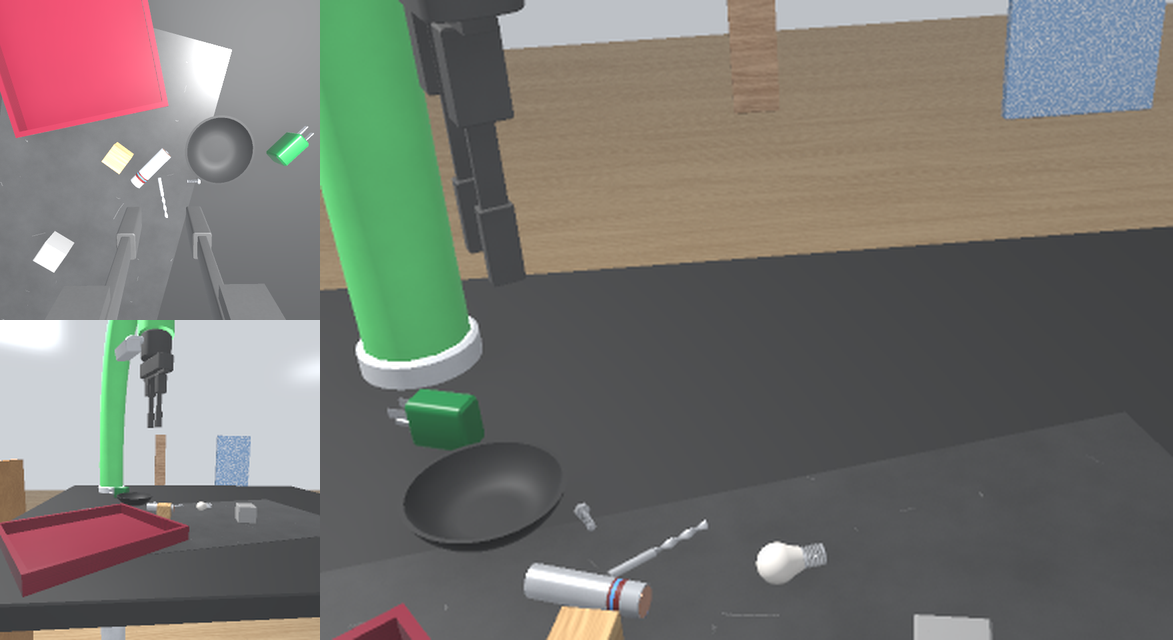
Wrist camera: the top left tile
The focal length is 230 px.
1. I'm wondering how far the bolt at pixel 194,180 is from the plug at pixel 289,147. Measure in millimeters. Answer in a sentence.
The straight-line distance between the plug at pixel 289,147 and the bolt at pixel 194,180 is 135 mm.
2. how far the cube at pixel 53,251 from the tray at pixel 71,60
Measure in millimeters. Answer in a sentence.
In the real scene, the cube at pixel 53,251 and the tray at pixel 71,60 are separated by 265 mm, point to point.
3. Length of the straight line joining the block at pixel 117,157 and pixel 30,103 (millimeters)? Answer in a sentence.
A string stretched from the block at pixel 117,157 to pixel 30,103 would measure 143 mm.
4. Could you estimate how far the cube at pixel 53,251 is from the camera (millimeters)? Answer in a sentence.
Along the camera's viewing axis, the cube at pixel 53,251 is 331 mm out.
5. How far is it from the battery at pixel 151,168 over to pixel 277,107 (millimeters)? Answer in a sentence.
A string stretched from the battery at pixel 151,168 to pixel 277,107 would measure 201 mm.
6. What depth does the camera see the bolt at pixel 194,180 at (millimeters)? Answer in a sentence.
Measured from the camera, the bolt at pixel 194,180 is 343 mm away.
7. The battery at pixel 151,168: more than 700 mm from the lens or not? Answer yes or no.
no
